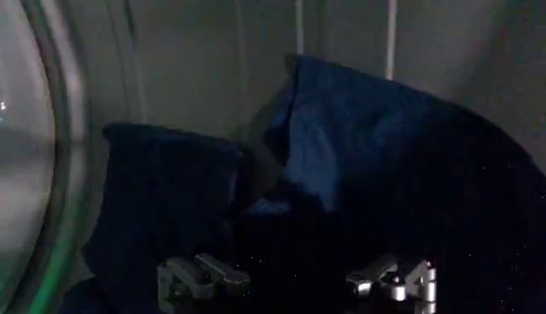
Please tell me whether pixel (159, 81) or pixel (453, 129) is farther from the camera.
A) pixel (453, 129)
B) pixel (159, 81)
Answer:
B
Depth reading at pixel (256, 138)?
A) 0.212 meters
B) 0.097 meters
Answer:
A
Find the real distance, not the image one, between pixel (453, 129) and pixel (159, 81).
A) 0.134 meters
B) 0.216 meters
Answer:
B
